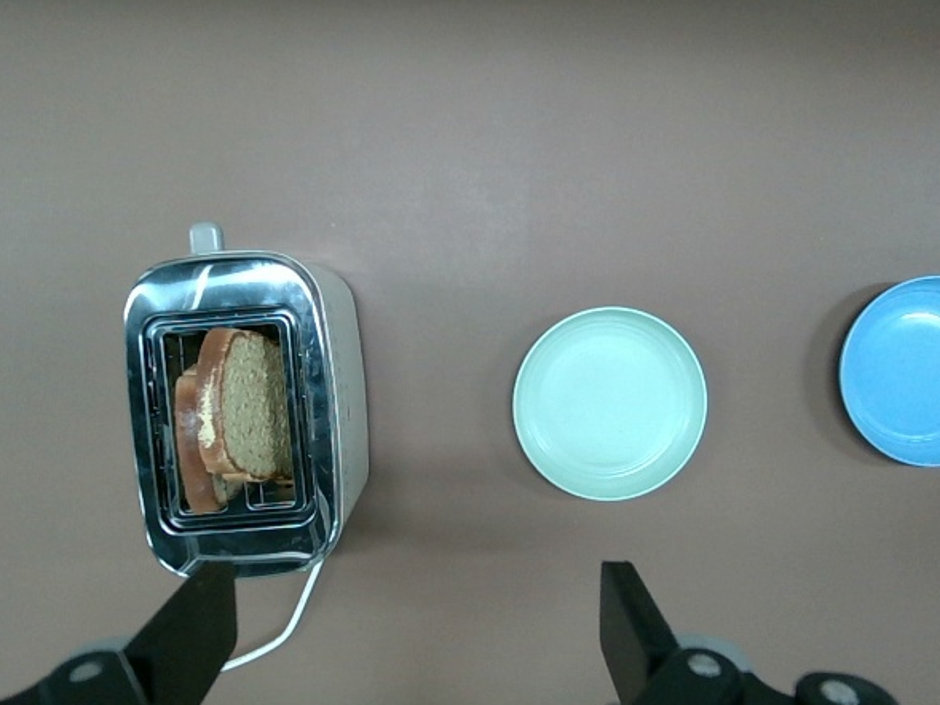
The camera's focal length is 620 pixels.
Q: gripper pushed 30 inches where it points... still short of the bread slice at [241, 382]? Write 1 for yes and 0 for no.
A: 0
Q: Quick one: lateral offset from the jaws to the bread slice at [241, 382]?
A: Should be 14.3 centimetres left.
